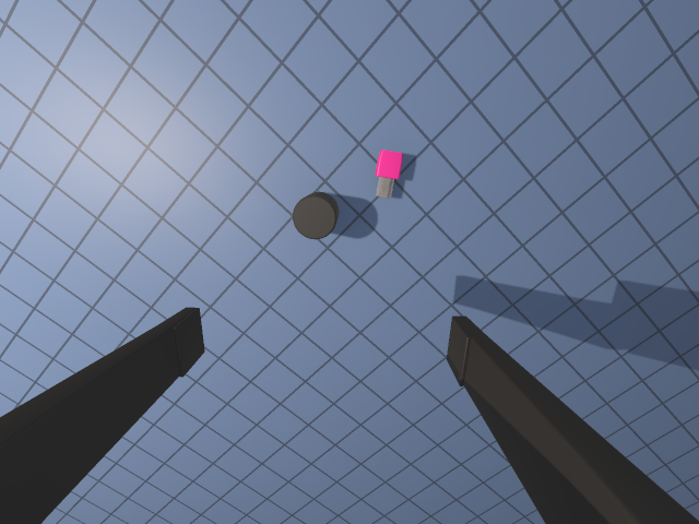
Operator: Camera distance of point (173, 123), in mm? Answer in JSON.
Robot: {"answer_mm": 230}
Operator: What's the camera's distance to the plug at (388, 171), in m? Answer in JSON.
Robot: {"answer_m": 0.226}
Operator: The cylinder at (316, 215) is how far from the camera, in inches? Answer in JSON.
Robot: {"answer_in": 8.5}
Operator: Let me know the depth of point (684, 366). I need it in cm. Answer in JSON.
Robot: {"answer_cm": 28.9}
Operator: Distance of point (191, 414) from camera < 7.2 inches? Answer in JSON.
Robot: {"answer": false}
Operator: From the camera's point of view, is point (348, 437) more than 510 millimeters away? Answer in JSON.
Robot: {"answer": false}
